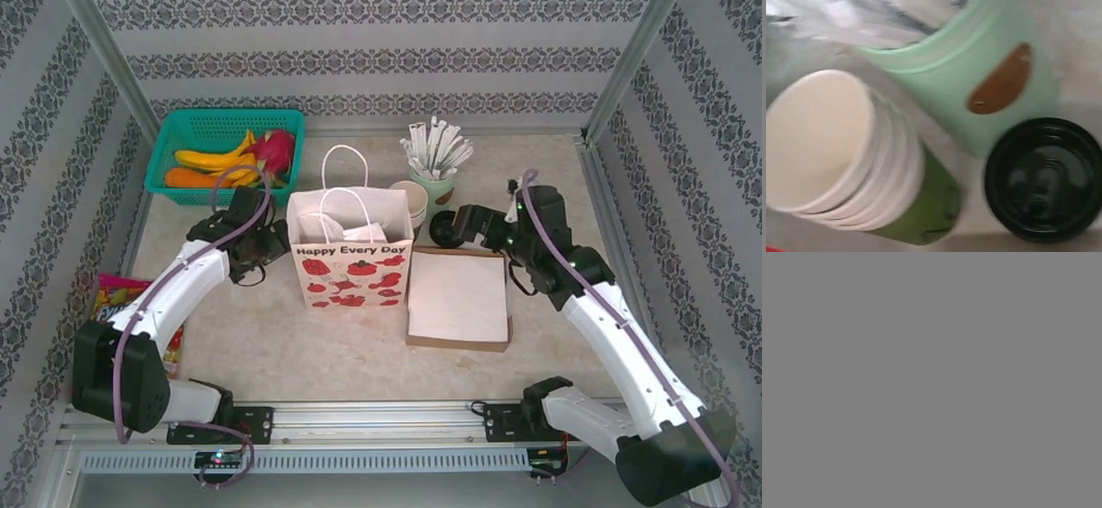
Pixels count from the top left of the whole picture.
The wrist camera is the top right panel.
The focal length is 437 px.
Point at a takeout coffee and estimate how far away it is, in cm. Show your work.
Location: (1043, 179)
Endpoints: (1046, 117), (1046, 242)
Apparent size = 242 − 117 = 125 px
True size ≈ 9.1 cm
Depth = focal length × true size / apparent size = 437 × 9.1 / 125 = 31.8 cm
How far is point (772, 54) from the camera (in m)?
0.56
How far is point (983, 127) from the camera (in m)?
0.32
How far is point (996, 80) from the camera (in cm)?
28.1
